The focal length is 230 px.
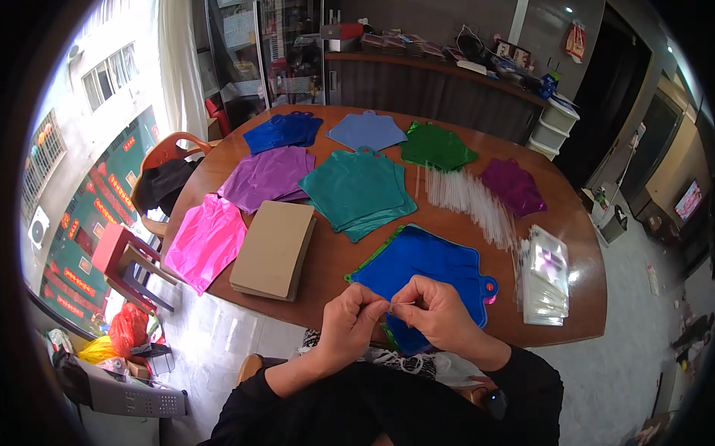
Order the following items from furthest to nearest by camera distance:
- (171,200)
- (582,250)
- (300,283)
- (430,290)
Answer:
(171,200) > (582,250) > (300,283) > (430,290)

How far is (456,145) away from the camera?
0.650 meters

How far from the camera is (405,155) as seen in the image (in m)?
0.609

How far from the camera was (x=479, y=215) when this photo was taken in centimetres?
47.6

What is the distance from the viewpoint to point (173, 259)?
0.405 meters

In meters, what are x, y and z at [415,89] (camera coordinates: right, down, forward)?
(0.335, -0.813, 1.201)

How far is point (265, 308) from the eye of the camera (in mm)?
366

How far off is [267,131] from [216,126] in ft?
4.058

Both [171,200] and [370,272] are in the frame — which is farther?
[171,200]

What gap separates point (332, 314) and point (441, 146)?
23.23 inches

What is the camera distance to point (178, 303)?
1.098 metres

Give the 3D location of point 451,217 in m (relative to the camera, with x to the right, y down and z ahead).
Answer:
(0.207, -0.013, 0.480)

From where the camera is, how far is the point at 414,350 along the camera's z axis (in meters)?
0.322

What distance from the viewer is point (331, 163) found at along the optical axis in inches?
22.71

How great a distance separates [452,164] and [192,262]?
69.1cm

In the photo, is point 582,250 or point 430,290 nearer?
point 430,290

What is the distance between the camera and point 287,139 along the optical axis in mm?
648

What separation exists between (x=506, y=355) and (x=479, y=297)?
169mm

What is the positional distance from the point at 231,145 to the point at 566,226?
3.535 feet

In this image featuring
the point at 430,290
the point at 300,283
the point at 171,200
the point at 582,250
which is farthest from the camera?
the point at 171,200

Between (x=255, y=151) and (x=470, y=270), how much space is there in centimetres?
64.3

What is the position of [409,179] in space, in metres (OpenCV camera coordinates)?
(0.127, -0.106, 0.550)

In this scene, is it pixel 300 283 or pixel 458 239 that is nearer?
pixel 300 283
